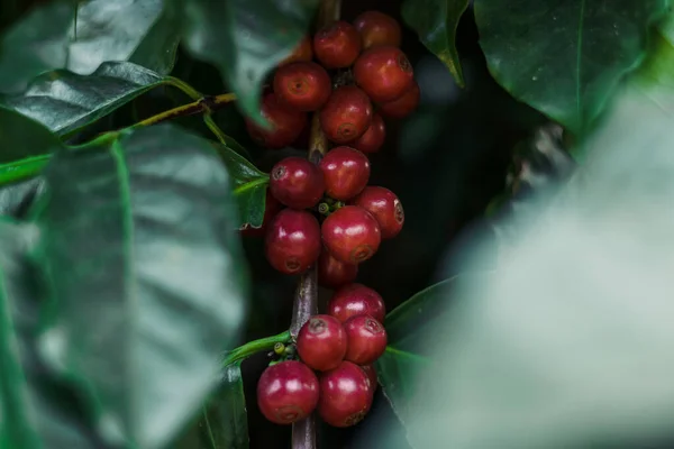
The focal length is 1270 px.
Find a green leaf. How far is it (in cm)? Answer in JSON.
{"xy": [410, 346], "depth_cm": 32.7}
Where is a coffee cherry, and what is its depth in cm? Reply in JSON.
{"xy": [344, 395], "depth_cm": 29.9}
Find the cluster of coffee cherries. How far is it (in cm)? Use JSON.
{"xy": [348, 153], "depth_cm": 31.1}
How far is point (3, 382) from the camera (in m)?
0.254
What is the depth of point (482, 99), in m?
0.407
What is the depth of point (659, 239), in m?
0.265
